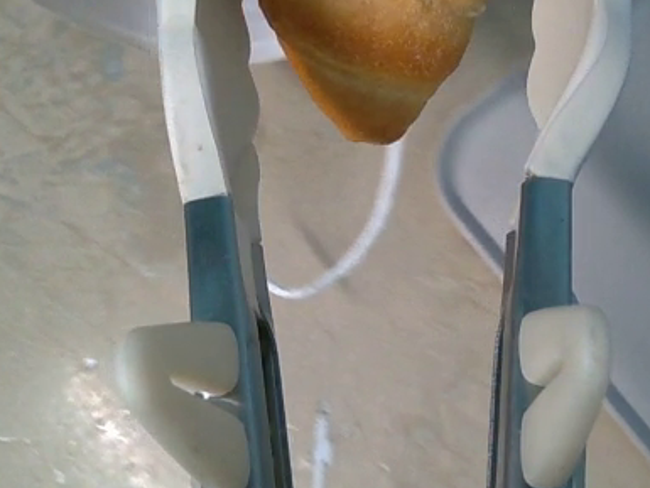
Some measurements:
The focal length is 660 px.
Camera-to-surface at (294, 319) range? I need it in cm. 28.4
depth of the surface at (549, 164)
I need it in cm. 8.1
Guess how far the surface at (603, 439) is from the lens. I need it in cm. 25.0
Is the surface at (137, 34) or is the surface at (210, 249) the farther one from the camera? surface at (137, 34)
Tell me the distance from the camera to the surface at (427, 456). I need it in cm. 26.1
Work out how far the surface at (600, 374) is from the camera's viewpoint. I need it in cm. 6.6
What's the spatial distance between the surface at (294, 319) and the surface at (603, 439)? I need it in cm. 13.6
